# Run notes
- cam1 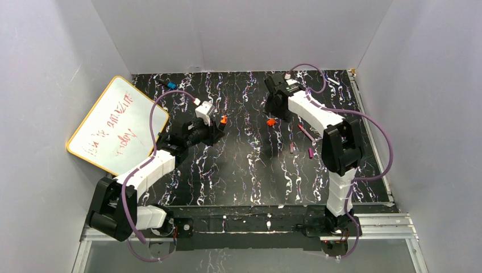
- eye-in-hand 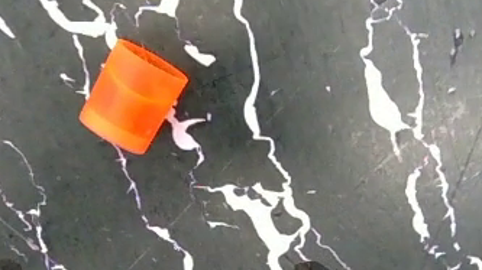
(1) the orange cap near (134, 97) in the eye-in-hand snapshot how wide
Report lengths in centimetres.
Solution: Best guess: 2.7 cm.
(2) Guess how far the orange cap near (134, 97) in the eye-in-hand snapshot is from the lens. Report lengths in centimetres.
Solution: About 20.7 cm.
